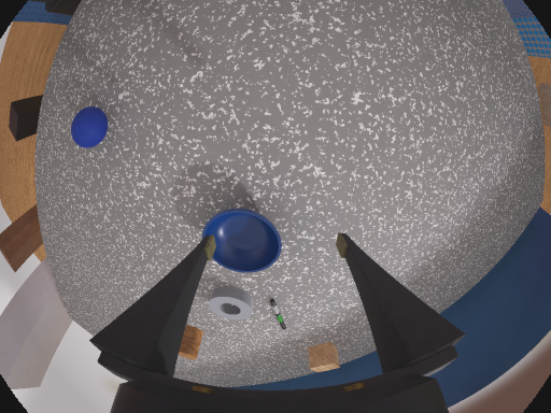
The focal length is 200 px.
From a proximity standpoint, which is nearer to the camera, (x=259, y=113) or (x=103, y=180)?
(x=259, y=113)

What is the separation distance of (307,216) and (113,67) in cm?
26.9

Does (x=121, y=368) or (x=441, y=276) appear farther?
(x=441, y=276)

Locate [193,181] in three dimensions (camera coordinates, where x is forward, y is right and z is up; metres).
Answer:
(0.188, -0.082, 0.025)

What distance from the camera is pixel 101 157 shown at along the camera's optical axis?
173mm

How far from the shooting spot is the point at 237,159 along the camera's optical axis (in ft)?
0.58

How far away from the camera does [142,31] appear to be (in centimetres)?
11.0

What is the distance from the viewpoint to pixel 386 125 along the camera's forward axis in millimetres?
156

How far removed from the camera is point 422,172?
17.6 cm

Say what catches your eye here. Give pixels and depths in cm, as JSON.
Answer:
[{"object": "bowl", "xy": [243, 240], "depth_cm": 21.6}, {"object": "ball", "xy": [89, 127], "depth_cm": 12.2}, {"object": "cube", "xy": [323, 357], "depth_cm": 33.2}, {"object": "pen", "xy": [278, 313], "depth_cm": 28.2}, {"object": "cylinder", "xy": [191, 342], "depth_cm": 30.6}]

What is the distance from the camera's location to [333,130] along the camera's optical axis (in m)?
0.16

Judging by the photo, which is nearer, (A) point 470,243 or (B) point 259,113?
(B) point 259,113

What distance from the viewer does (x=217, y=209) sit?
0.665ft

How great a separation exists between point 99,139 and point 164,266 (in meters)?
0.19

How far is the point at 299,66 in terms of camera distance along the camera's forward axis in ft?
0.45

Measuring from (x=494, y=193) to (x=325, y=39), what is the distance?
1.091ft

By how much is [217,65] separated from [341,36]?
0.11 meters

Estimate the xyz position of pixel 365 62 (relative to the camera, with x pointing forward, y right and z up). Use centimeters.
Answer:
(13.0, 7.8, 12.4)
